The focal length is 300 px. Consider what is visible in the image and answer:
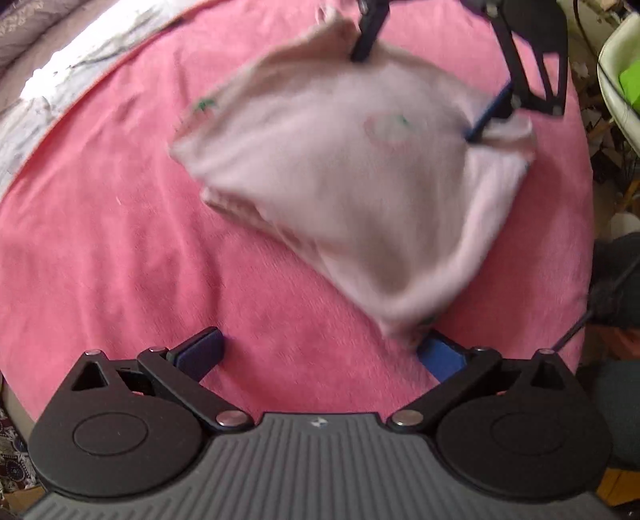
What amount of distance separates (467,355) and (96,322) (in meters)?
0.208

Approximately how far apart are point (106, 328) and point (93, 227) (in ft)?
0.262

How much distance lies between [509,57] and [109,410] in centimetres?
20.2

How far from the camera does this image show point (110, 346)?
0.485ft

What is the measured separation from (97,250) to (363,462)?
8.43 inches

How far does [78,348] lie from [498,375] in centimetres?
23.2

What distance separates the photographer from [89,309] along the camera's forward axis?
0.156 m

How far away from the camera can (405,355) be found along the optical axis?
0.140 m

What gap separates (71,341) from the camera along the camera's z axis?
0.149 meters

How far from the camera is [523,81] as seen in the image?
104mm

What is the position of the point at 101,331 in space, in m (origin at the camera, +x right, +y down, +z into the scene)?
(-0.142, 0.046, 0.151)

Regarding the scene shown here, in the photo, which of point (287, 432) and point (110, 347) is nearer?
point (287, 432)

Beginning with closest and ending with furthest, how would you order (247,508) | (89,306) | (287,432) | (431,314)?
(247,508) < (287,432) < (431,314) < (89,306)

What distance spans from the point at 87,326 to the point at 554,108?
0.305 meters

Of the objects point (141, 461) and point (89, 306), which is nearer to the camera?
point (141, 461)

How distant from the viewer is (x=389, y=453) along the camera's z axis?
0.154ft

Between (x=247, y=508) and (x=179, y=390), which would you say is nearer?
(x=247, y=508)

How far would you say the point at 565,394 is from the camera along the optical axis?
5.3cm

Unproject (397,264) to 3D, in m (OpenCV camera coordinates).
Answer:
(0.034, 0.002, 0.135)

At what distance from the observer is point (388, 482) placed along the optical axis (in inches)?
1.56

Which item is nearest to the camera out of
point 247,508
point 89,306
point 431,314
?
point 247,508

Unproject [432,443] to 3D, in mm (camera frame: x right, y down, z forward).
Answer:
(21, 36, 49)

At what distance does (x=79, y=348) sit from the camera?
0.146 m
